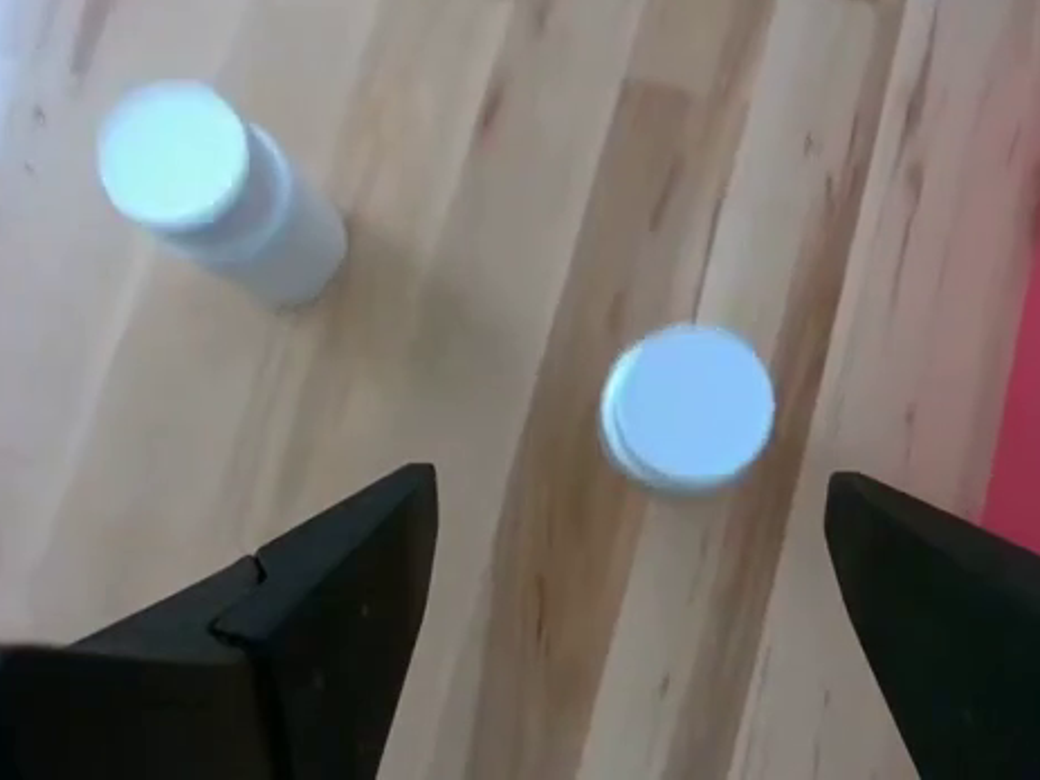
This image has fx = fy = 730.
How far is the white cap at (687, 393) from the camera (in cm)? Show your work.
Physical size ~ 3.7 cm
Edges: (687, 324), (687, 491)
Size in pixels = 491 - 324 = 167 px
Depth = focal length * physical size / size in pixels = 730 * 3.7 / 167 = 16.2 cm
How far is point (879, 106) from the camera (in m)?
0.247
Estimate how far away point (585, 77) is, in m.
0.248
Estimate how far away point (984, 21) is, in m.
0.252
